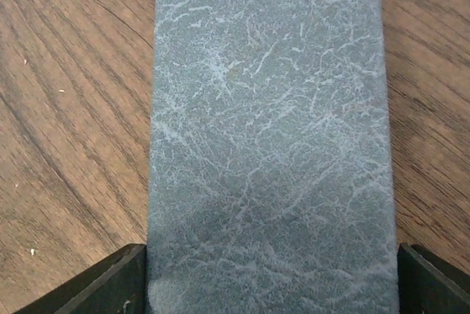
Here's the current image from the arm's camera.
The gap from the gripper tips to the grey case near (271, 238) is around 18 millimeters.
